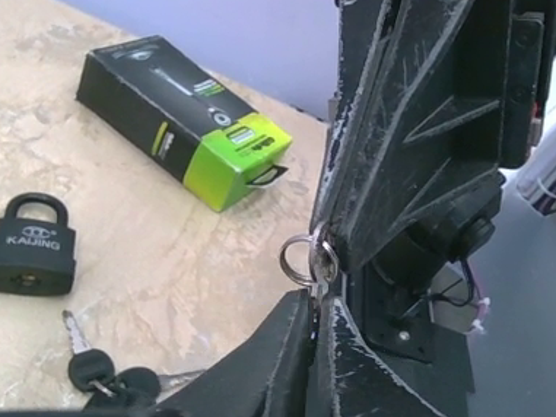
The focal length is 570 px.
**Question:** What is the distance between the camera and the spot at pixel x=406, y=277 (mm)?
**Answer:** 519 millimetres

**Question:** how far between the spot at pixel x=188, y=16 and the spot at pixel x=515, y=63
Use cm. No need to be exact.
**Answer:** 62 centimetres

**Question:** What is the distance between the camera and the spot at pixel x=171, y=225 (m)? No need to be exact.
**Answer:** 0.50 metres

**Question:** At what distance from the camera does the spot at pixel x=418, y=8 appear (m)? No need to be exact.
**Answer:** 0.15 metres

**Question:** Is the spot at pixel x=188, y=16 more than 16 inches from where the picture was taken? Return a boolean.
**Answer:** True

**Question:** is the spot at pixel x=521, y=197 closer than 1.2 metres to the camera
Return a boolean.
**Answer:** True

